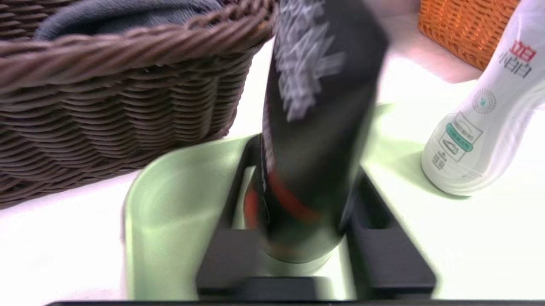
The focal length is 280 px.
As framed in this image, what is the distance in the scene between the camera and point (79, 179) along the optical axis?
0.531ft

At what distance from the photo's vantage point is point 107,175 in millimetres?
169

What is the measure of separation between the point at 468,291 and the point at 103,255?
0.18m

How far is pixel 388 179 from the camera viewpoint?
6.85 inches

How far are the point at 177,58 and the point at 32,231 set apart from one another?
0.433 ft

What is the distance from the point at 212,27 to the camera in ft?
0.33

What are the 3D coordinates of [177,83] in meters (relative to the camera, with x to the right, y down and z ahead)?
(-0.038, -0.028, 0.112)

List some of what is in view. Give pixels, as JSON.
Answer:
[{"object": "upright black squeeze tube", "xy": [315, 128]}]

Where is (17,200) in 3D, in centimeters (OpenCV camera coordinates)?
(-14.5, 2.8, 15.6)

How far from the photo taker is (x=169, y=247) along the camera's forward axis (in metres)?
0.14

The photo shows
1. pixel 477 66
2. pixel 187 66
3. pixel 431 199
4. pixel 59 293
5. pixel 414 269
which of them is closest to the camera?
pixel 414 269

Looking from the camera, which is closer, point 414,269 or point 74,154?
point 414,269

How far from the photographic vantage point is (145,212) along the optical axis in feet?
0.49

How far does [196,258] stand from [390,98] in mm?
202

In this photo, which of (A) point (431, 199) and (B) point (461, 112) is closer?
(B) point (461, 112)

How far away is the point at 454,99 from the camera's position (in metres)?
0.23

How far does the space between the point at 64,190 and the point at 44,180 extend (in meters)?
0.02

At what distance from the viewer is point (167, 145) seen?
164 mm
